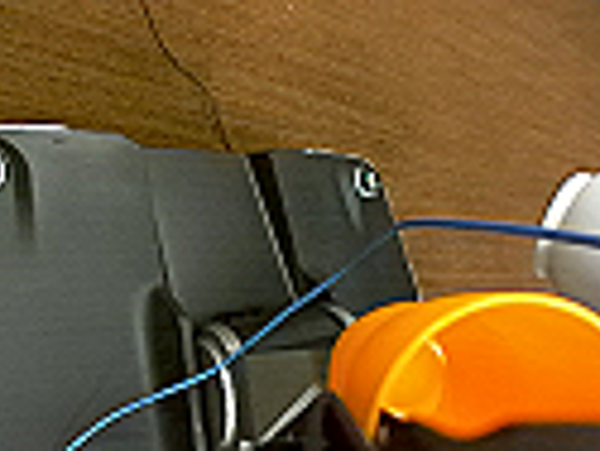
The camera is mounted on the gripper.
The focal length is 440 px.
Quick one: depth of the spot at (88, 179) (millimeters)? About 451 millimeters
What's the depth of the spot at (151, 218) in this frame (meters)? About 0.474 meters
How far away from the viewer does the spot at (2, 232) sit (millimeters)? About 390 millimeters
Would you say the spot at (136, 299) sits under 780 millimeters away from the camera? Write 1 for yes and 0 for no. 1
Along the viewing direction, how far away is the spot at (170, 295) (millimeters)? About 434 millimeters
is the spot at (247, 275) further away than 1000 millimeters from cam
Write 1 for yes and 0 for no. 0
